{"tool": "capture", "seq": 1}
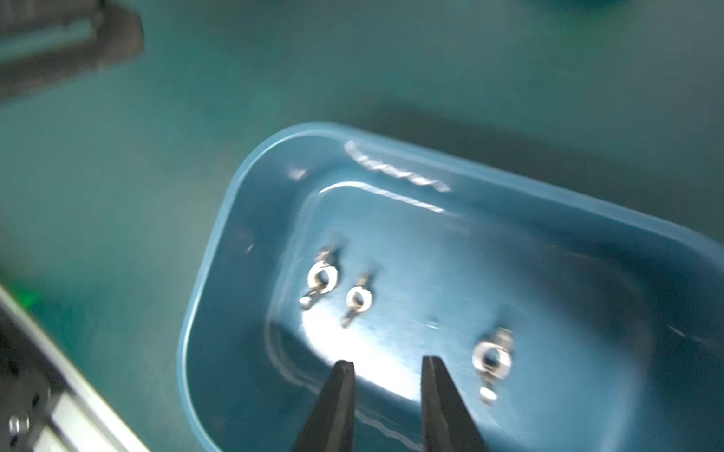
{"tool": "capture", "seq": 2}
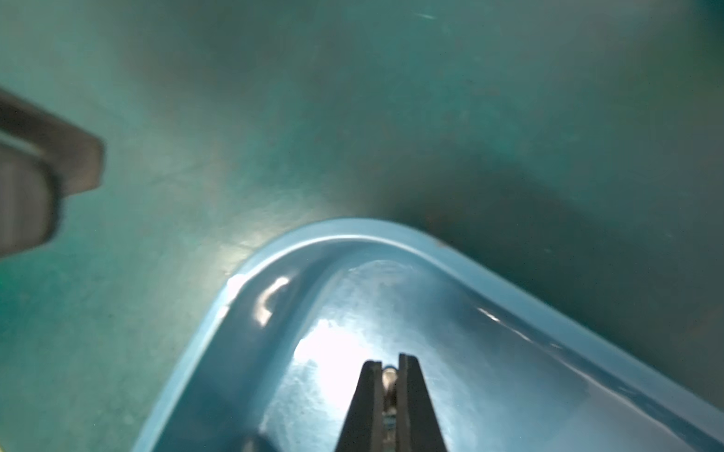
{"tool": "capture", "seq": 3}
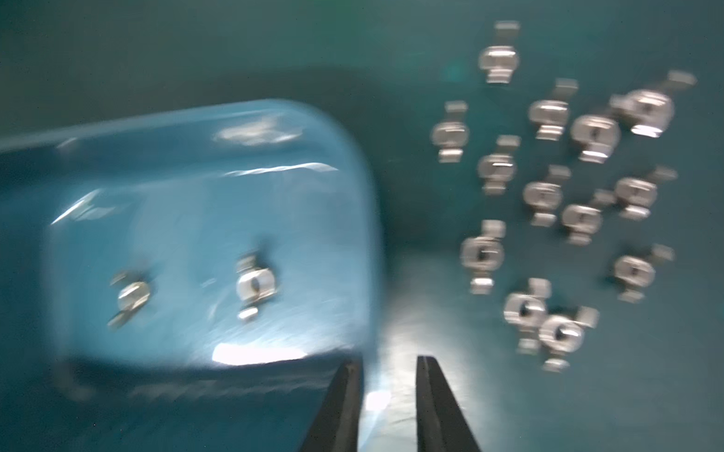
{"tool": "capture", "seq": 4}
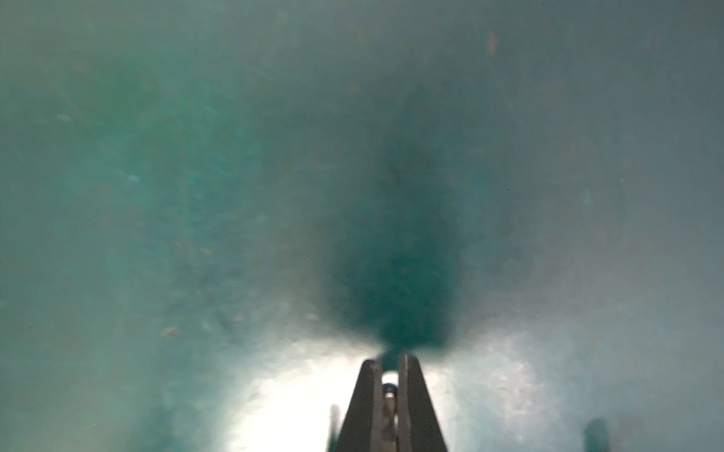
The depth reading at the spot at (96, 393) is 13 centimetres.
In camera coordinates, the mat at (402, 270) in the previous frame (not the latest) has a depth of 20 centimetres.
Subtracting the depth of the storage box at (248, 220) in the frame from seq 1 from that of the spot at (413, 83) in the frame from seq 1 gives 3 centimetres.
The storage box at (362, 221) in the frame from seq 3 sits 21 centimetres from the camera.
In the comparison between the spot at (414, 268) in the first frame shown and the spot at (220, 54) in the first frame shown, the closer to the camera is the spot at (414, 268) in the first frame shown.
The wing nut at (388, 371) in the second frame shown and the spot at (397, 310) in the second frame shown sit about 6 centimetres from each other.
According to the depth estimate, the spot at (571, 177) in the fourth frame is 10 centimetres from the camera.
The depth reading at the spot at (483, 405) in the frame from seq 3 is 20 centimetres.
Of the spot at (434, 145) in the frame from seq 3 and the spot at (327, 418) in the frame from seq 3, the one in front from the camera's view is the spot at (327, 418) in the frame from seq 3.
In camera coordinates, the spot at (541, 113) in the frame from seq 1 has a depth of 20 centimetres.
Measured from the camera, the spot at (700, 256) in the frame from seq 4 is 10 centimetres away.
